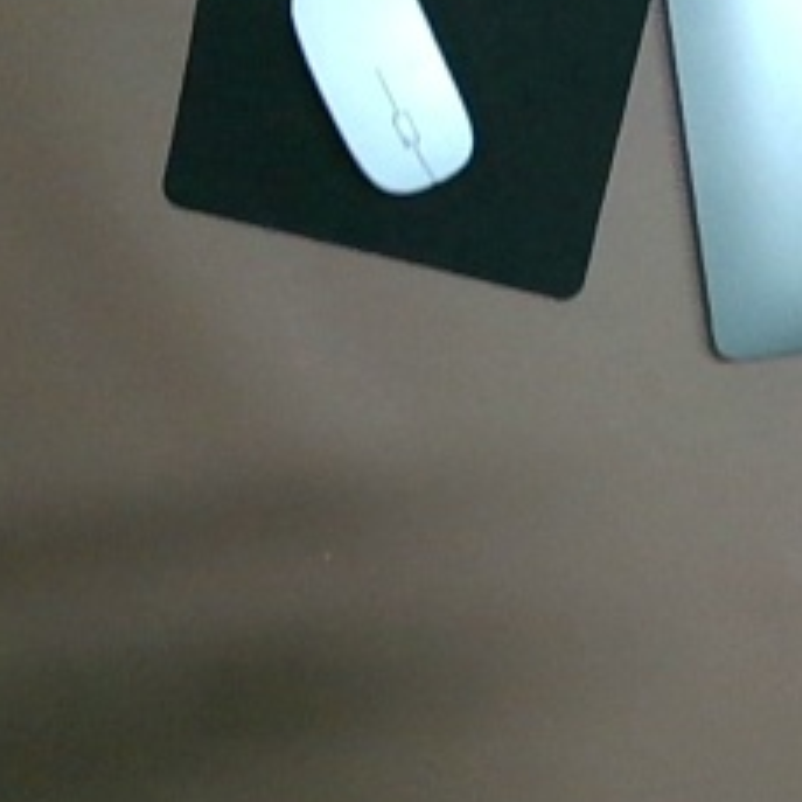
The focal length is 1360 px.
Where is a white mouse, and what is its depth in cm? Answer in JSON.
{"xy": [355, 12], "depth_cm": 61.1}
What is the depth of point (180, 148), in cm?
64.6
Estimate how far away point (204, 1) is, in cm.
63.4
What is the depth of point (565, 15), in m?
0.62
